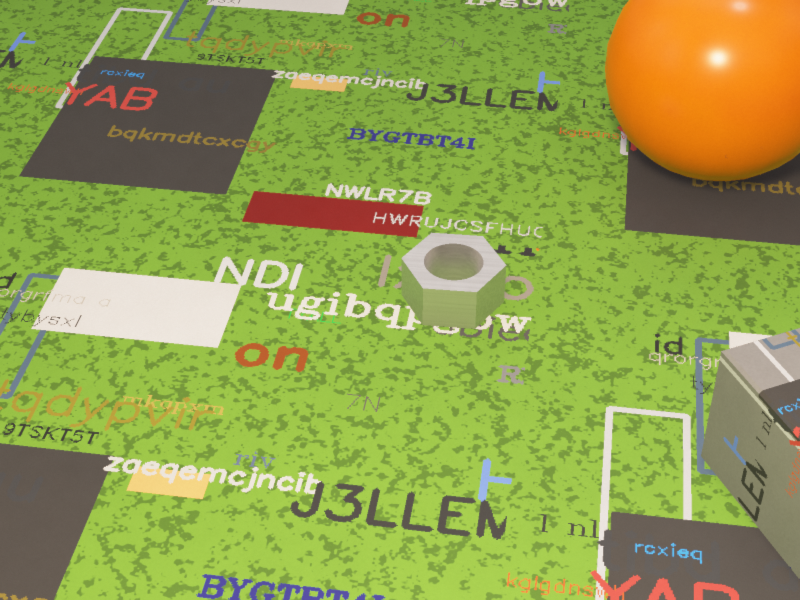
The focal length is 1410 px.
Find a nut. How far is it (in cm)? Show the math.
Position in the image: (453, 295)
Edge pixels: (401, 277), (504, 284)
Span in the image = √((504 - 401)² + (284 - 277)²) = 103 px
Real span ≈ 2.9 cm
Distance from the camera = focal length × real span / span in the image = 1410 × 2.9 / 103 = 39.7 cm
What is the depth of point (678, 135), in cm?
42.0
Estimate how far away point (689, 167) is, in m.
0.431
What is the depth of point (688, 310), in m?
0.402
